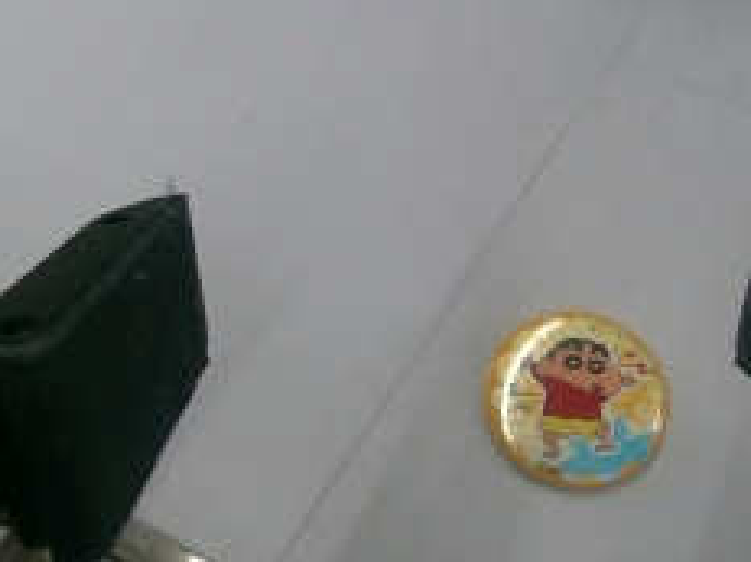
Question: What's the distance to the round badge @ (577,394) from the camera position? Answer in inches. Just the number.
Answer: 6.6

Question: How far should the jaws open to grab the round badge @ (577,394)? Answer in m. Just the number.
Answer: 0.043

